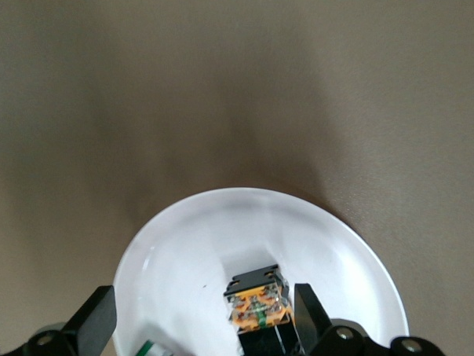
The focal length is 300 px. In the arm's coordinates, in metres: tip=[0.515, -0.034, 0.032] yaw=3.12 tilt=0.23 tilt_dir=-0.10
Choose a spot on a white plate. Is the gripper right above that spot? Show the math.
White plate: at (176, 264)
Spot straight below the gripper: (220, 264)
Error right in the picture ≈ -0.030 m
Error up in the picture ≈ -0.002 m
Picture right, in the arm's axes = (cos(yaw), sin(yaw)) = (cos(3.12), sin(3.12)) = (-1.000, 0.022)
Picture up, in the arm's axes = (-sin(yaw), cos(yaw)) = (-0.022, -1.000)
Move = error right × picture right + error up × picture up = -0.030 × (-1.000, 0.022) + (-0.002) × (-0.022, -1.000) = (0.030, 0.001) m
New position = tip + move = (0.515, -0.034) + (0.030, 0.001) = (0.545, -0.033) m
Length of the move = √(0.030² + 0.001²) = 0.030 m
Lined up (within 0.02 m)? 0.030 ≥ 0.02, so no
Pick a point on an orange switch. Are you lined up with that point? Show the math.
Orange switch: at (260, 307)
Spot straight below the gripper: (220, 264)
Error right in the picture ≈ 0.028 m
Error up in the picture ≈ -0.013 m
Picture right, in the arm's axes = (cos(yaw), sin(yaw)) = (cos(3.12), sin(3.12)) = (-1.000, 0.022)
Picture up, in the arm's axes = (-sin(yaw), cos(yaw)) = (-0.022, -1.000)
Move = error right × picture right + error up × picture up = 0.028 × (-1.000, 0.022) + (-0.013) × (-0.022, -1.000) = (-0.028, 0.014) m
New position = tip + move = (0.515, -0.034) + (-0.028, 0.014) = (0.487, -0.020) m
Length of the move = √((-0.028)² + 0.014²) = 0.031 m
Lined up (within 0.02 m)? 0.031 ≥ 0.02, so no
